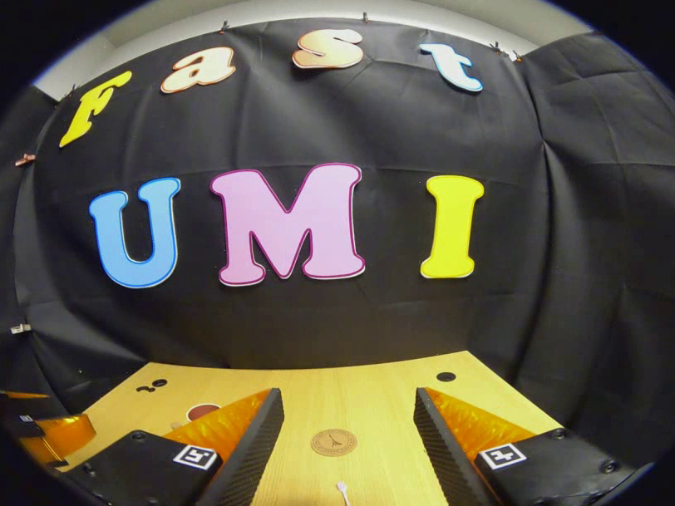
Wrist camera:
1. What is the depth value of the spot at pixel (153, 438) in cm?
6.0 cm
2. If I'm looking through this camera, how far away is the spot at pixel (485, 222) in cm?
66.3 cm
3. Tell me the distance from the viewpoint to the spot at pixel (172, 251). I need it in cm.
58.7 cm
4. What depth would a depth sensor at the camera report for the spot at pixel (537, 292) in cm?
68.2 cm
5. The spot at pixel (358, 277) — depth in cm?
66.0 cm
